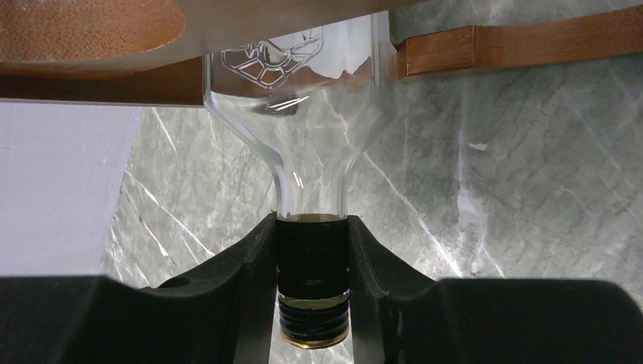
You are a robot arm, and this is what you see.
**Is pixel column 135, row 196 less than 30 inches from the camera? Answer yes or no.**
yes

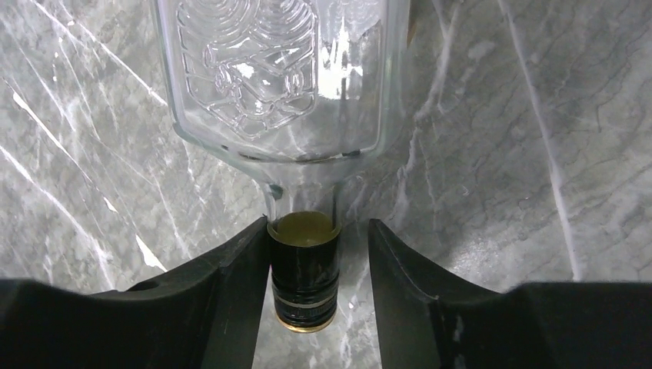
**Is pixel column 453, row 245 less than 2.6 inches from the camera? Answer yes or no.**
no

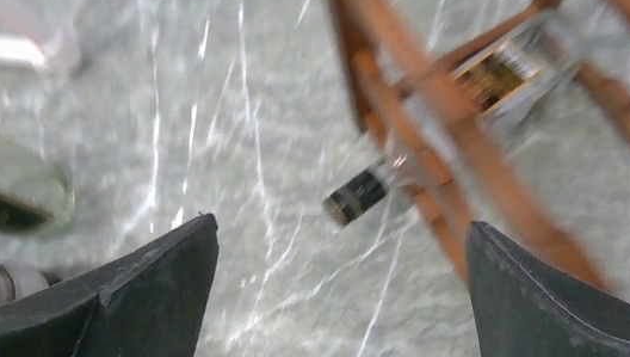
**Is pixel column 610, row 257 less than 40 inches from the camera? Answer yes or no.**
yes

